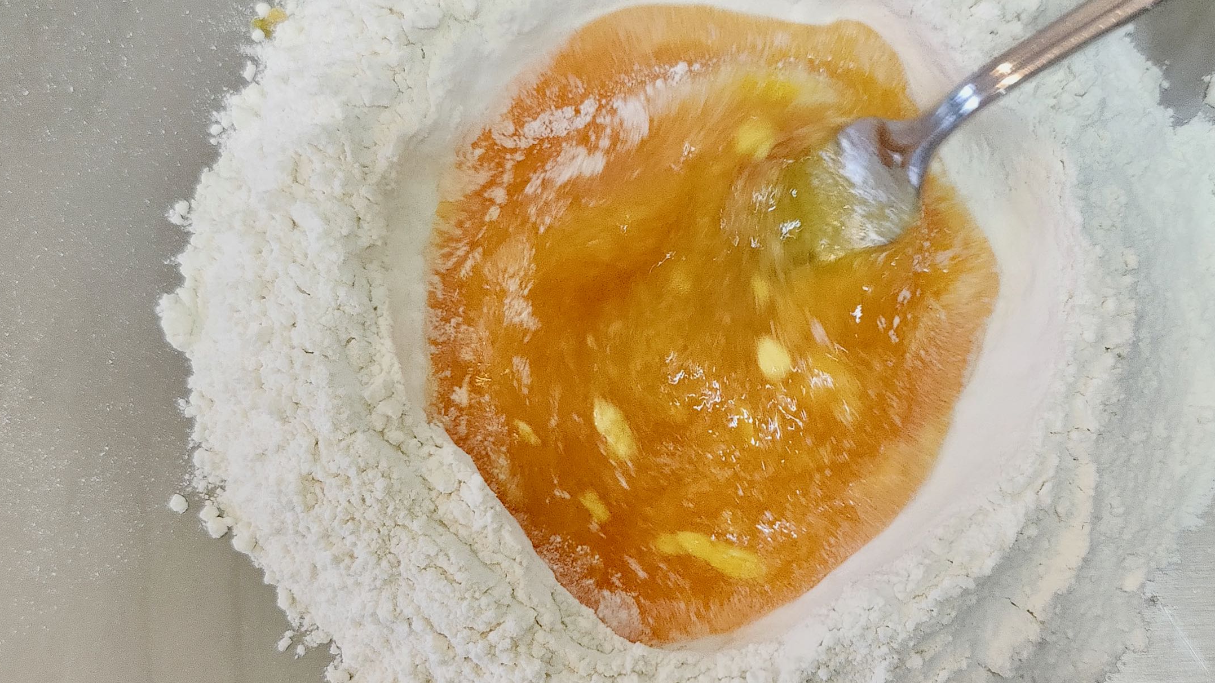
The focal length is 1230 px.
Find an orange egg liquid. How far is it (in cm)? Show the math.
Pixel: (692, 316)
Edges: (667, 7), (718, 630)
Span in the image = √((718 − 667)² + (630 − 7)²) = 625 px
Actual span ≈ 15.4 cm
Distance = focal length × actual span / span in the image = 1230 × 15.4 / 625 = 30.3 cm
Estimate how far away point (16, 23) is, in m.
0.30
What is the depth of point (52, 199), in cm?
30.1
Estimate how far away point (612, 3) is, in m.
0.30
